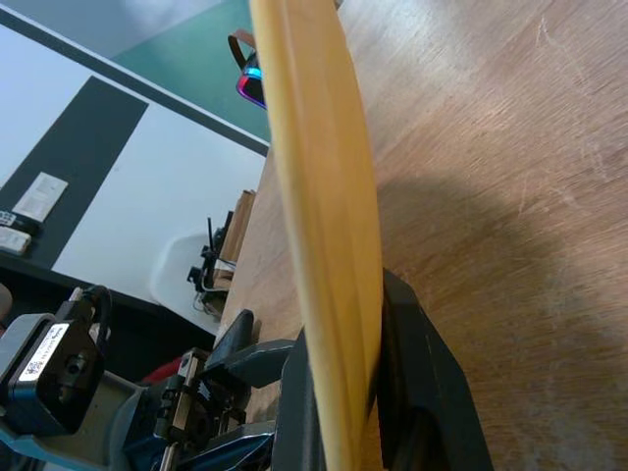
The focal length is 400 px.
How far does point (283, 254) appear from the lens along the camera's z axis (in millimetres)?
379

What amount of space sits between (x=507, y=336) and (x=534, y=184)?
0.182 ft

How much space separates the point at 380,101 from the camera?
0.304 m

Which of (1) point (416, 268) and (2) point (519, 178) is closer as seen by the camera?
(2) point (519, 178)

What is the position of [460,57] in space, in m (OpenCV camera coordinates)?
(0.083, -0.098, 0.224)

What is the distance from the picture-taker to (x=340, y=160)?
0.235 feet

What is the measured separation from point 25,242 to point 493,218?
4.761 ft

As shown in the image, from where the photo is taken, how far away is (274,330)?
1.063 feet

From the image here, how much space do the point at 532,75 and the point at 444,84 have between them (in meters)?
0.068

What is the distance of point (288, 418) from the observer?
6.5 centimetres

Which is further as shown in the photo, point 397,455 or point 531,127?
point 531,127

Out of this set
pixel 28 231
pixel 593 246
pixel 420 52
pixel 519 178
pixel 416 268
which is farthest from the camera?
pixel 28 231

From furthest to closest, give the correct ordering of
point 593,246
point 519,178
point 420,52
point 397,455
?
1. point 420,52
2. point 519,178
3. point 593,246
4. point 397,455

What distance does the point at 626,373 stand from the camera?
0.092 metres

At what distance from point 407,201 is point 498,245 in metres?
0.077

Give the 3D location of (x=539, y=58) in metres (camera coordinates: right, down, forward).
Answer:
(0.094, -0.072, 0.166)

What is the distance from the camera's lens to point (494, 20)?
0.207 meters

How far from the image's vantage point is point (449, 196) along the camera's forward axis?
0.604 feet

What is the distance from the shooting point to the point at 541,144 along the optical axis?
0.479ft

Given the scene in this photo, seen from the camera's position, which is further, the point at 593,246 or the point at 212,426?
the point at 212,426

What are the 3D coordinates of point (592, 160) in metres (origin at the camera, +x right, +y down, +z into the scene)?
(0.088, -0.022, 0.125)

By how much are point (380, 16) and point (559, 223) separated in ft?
1.106

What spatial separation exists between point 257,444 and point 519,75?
197 millimetres
